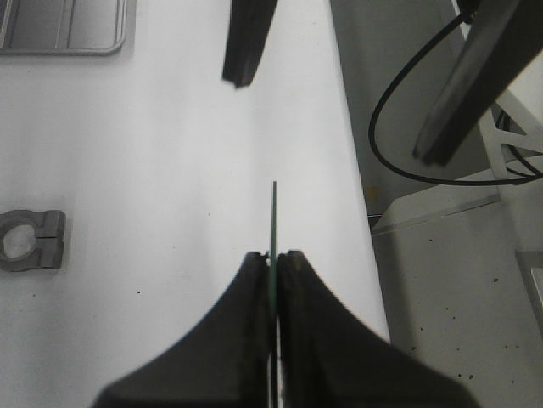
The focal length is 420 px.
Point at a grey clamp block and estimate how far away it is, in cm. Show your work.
Position in the image: (44, 255)
Edges: (32, 212), (32, 269)
Size in the image = 269 - 212 = 57 px
True size ~ 3.7 cm
Distance from the camera = focal length * true size / size in the image = 420 * 3.7 / 57 = 27.3 cm
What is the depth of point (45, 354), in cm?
25.1
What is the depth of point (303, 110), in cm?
33.8
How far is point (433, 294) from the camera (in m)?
0.649
